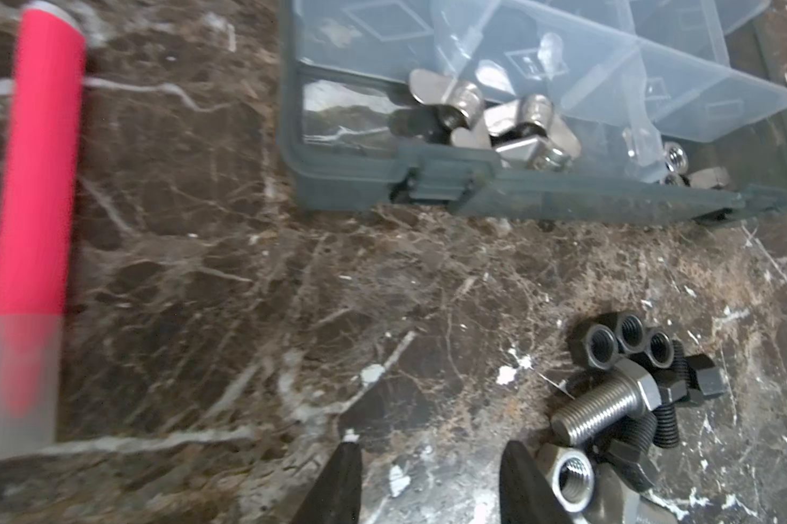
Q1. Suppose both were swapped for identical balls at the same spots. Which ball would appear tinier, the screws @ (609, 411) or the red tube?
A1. The screws.

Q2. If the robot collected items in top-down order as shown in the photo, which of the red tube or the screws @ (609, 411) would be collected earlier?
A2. The red tube.

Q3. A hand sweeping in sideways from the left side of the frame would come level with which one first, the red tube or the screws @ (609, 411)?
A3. The red tube.

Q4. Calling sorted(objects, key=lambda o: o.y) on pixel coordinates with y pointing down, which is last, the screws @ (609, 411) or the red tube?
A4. The screws.

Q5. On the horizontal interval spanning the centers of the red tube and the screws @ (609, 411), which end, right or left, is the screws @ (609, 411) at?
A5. Right.

